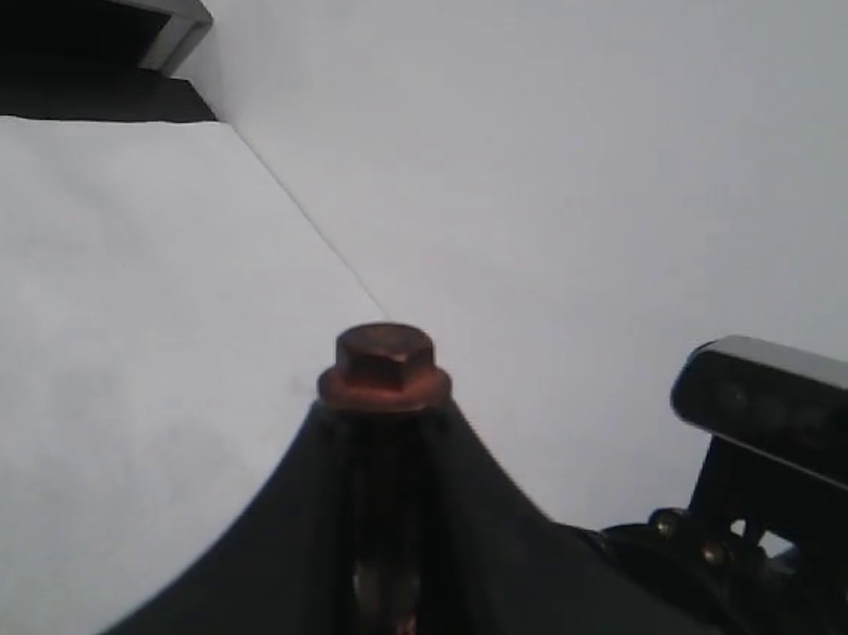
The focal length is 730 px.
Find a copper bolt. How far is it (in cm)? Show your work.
Location: (383, 371)
Edges: (330, 368), (438, 368)
Size in the image = 438 - 330 = 108 px
Real size ≈ 1.6 cm
Depth = focal length × real size / size in the image = 730 × 1.6 / 108 = 10.8 cm
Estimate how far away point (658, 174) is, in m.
0.612
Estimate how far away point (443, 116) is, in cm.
69.2
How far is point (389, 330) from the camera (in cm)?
11.2
